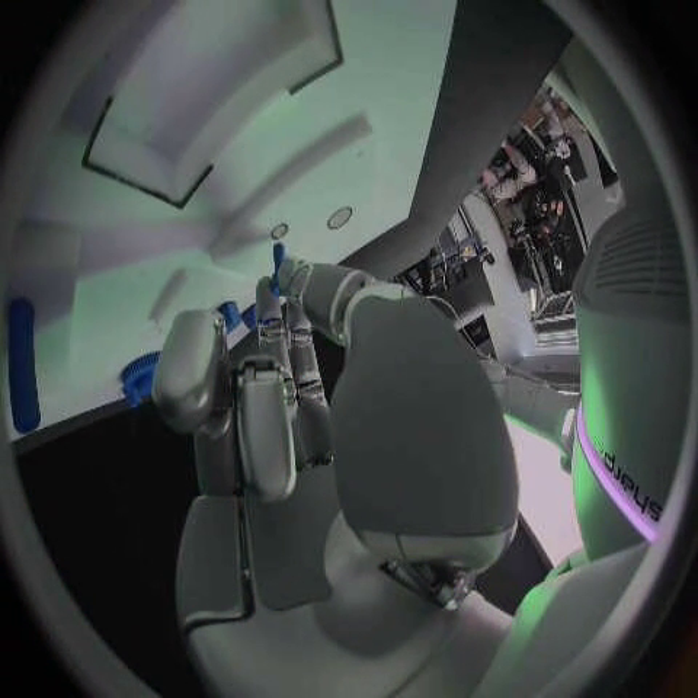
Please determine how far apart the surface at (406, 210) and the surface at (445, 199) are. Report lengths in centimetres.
About 8.8 cm, straight-line.
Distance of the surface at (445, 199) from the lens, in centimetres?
23.1 cm or so.
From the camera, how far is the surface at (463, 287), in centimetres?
Depth: 130.7 cm.
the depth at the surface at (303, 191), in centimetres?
Roughly 9.8 cm.
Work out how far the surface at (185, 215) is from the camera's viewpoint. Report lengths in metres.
Maybe 0.067 m.
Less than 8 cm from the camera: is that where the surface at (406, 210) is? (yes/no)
no
